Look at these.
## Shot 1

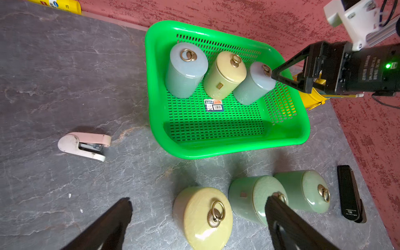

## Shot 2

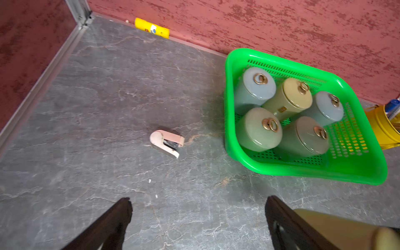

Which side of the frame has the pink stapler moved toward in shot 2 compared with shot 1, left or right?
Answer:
right
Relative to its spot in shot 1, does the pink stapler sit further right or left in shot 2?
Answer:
right
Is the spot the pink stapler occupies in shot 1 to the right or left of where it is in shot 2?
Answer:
left
